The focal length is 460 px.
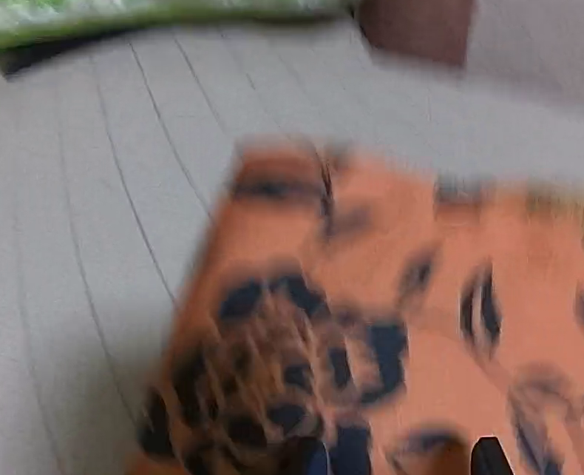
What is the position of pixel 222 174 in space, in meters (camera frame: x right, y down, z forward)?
(-0.040, -0.037, 0.258)

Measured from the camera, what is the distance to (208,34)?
1.286 feet

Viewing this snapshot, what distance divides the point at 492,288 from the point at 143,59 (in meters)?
0.353

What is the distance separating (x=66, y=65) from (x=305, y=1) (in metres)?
0.235

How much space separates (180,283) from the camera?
0.664ft

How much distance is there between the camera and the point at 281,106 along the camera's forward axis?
1.025 ft

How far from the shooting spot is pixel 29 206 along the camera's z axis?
0.837ft

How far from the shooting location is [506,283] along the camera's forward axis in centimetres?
15.8

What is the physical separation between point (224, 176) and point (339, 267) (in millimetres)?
117

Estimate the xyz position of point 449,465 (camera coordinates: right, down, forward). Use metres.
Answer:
(0.044, 0.066, 0.113)

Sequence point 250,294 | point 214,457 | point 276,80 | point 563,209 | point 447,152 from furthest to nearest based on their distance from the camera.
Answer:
point 276,80 → point 447,152 → point 563,209 → point 250,294 → point 214,457

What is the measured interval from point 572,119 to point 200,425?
364mm

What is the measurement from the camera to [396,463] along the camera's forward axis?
115 mm

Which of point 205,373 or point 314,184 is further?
point 314,184

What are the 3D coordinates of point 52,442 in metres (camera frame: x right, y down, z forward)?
(-0.101, 0.073, 0.151)

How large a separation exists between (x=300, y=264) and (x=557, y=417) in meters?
0.105

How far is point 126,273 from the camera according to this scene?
20.9 centimetres

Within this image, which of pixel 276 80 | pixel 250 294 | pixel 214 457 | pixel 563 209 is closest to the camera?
pixel 214 457

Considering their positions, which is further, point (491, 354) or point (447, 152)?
point (447, 152)

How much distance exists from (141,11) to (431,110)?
274 millimetres

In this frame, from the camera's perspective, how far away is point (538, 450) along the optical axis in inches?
4.50

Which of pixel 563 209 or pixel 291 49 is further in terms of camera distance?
pixel 291 49

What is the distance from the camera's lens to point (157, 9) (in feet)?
1.199
